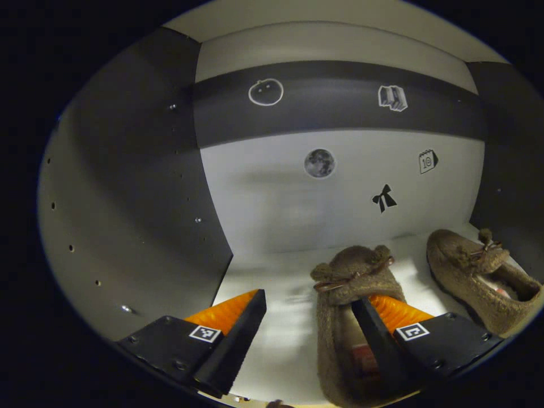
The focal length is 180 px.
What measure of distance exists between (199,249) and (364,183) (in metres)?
0.250

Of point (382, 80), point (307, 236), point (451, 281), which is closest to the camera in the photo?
point (451, 281)

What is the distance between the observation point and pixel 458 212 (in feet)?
0.710

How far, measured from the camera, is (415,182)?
215 millimetres

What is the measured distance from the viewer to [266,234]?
0.961 feet

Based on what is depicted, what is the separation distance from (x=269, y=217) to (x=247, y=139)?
0.443ft

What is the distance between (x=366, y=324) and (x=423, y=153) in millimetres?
271

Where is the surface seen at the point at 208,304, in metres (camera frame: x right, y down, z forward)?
(-0.093, 0.149, 0.199)

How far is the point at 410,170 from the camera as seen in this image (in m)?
0.210

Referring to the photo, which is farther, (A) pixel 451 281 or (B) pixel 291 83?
(B) pixel 291 83

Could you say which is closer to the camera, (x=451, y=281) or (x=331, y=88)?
(x=451, y=281)

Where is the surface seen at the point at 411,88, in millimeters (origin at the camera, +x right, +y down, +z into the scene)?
(191, -201, 153)

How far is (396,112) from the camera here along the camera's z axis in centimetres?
17.9

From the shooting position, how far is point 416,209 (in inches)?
9.21

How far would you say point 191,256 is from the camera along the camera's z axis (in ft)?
0.657

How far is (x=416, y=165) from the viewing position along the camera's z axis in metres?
0.204

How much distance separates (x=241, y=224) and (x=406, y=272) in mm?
267

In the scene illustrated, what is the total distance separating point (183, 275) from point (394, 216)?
0.318 meters

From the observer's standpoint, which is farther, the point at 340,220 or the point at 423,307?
the point at 340,220

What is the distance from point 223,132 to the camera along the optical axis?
0.766 feet

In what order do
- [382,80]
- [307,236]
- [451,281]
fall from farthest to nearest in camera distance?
[307,236] > [382,80] > [451,281]

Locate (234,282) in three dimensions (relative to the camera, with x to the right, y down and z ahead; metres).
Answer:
(-0.062, 0.134, 0.251)

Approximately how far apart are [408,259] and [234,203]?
29.2 cm
